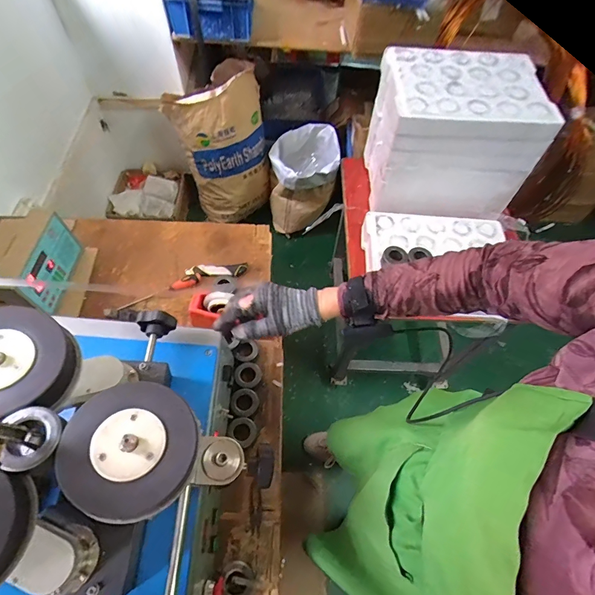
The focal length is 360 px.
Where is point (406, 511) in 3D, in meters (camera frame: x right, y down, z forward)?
(0.134, 0.265, 0.438)

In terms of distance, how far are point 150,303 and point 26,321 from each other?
522 millimetres

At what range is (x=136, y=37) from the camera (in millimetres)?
1360

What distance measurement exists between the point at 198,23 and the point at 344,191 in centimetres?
83.1

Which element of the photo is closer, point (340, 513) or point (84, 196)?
point (340, 513)

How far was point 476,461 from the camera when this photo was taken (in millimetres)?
278

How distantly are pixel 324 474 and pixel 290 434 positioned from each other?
188 mm

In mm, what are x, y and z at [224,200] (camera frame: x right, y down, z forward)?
(-348, -463, 1752)

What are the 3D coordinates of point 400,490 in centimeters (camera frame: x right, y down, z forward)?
(13.2, 24.8, 45.7)

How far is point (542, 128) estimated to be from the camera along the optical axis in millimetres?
847

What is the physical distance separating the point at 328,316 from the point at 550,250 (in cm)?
25.0

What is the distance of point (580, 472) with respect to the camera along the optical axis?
21.4 cm

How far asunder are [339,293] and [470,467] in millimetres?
248

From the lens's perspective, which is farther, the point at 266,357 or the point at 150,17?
the point at 150,17

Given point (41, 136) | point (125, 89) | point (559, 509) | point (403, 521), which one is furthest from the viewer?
point (125, 89)

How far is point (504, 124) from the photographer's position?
31.47 inches

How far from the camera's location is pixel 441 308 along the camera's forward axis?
0.448 m

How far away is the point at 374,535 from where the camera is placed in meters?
0.516

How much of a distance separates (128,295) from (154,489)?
0.667 meters

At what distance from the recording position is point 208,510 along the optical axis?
597 mm

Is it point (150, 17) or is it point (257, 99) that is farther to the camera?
point (257, 99)

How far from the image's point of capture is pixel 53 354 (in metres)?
0.412

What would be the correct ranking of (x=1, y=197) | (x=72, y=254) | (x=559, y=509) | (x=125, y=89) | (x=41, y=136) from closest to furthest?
1. (x=559, y=509)
2. (x=72, y=254)
3. (x=1, y=197)
4. (x=41, y=136)
5. (x=125, y=89)
